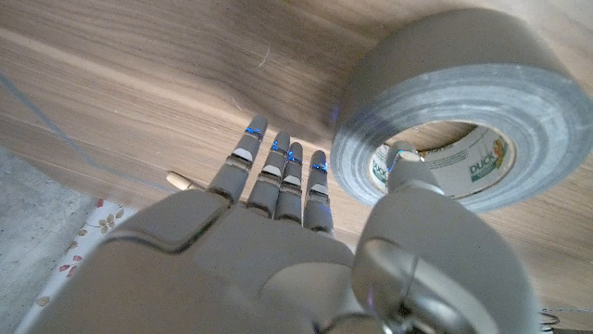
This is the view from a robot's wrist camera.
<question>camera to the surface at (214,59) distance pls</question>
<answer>Approximately 15.9 cm.</answer>
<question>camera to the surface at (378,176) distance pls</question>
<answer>Approximately 15.6 cm.</answer>
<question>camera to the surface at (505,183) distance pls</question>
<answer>Approximately 12.6 cm.</answer>
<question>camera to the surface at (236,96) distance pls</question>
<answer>Approximately 18.1 cm.</answer>
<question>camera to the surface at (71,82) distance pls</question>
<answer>Approximately 20.7 cm.</answer>
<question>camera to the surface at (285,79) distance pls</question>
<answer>Approximately 15.9 cm.</answer>
